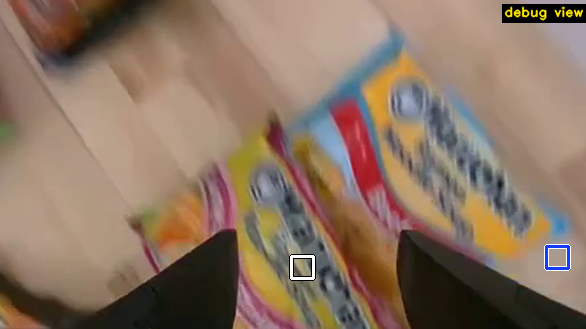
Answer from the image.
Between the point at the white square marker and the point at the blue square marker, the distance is 15.1 cm.
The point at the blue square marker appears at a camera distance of 23.9 cm.
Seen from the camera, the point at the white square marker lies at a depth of 19.6 cm.
